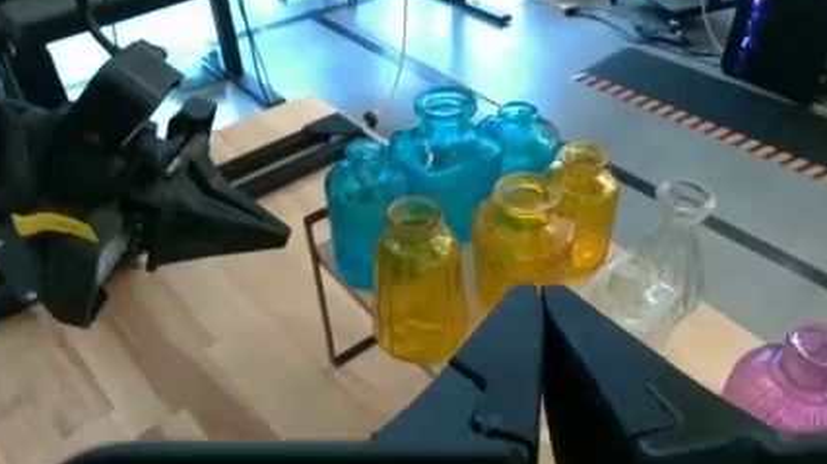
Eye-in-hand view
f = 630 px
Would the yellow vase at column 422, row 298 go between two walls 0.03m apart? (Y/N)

N

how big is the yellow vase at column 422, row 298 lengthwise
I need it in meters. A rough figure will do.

about 0.11m

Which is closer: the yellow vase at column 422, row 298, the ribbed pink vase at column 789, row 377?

the ribbed pink vase

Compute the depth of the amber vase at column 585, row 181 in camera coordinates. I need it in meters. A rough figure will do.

about 0.46m

